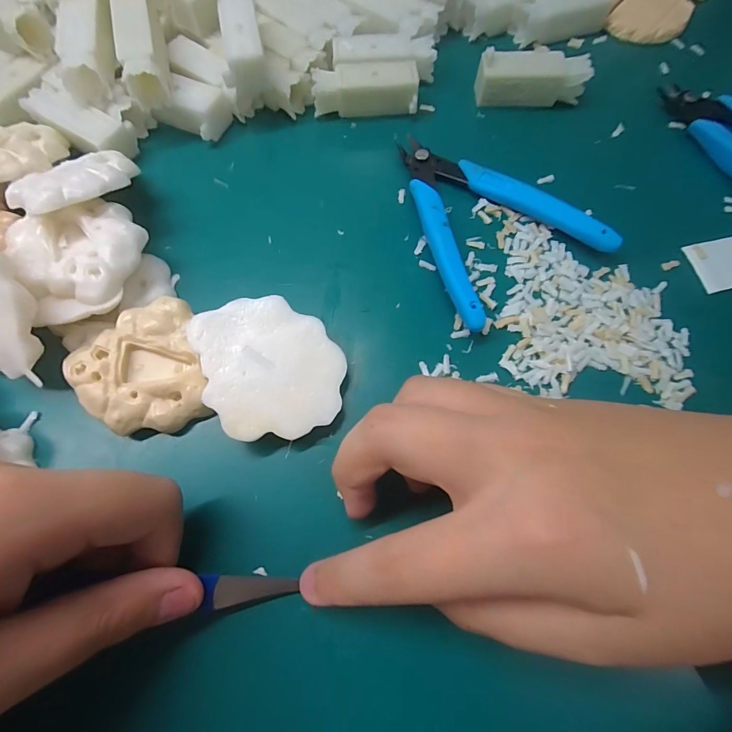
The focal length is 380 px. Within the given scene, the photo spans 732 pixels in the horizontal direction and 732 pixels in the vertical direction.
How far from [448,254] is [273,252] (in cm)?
9.0

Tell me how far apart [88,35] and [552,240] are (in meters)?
0.27

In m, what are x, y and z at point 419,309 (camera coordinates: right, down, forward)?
(0.026, -0.028, 0.187)

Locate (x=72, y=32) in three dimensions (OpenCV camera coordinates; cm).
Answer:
(-15.4, -17.5, 20.0)

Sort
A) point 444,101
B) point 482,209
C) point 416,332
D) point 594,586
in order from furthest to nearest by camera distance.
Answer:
point 444,101
point 482,209
point 416,332
point 594,586

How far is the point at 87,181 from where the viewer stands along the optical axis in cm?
16.9

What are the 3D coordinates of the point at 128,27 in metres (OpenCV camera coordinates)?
(-0.124, -0.177, 0.199)

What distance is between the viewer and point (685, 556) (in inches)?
3.75

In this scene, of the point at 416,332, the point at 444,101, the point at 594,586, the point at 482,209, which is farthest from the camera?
the point at 444,101

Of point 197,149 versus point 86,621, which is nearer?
point 86,621

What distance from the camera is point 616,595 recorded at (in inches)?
3.69

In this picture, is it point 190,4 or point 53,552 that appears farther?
point 190,4

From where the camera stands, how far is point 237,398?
0.16m

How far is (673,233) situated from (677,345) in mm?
69

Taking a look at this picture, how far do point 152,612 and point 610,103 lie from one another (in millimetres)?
342

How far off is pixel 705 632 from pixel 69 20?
36.6 centimetres

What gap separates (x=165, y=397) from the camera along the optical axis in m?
0.16

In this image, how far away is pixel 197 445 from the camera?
167 millimetres

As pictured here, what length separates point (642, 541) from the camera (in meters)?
0.09

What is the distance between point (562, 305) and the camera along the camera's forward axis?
0.611 feet

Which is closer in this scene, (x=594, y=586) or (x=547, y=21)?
(x=594, y=586)

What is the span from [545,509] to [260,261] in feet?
0.56

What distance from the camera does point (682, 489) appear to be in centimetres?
10.2
